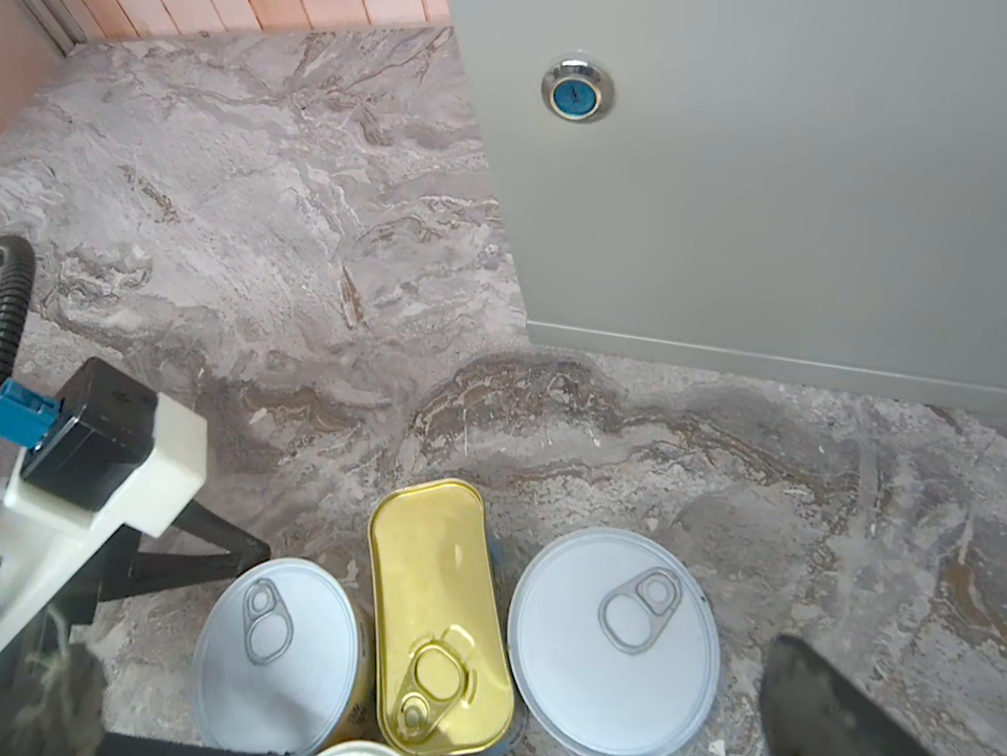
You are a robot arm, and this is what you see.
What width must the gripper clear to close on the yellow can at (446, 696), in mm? around 51 millimeters
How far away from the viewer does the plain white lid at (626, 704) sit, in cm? around 23.3 centimeters
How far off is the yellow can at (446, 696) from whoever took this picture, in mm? around 262 millimeters
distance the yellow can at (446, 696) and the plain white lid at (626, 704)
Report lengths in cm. around 6.9 centimeters
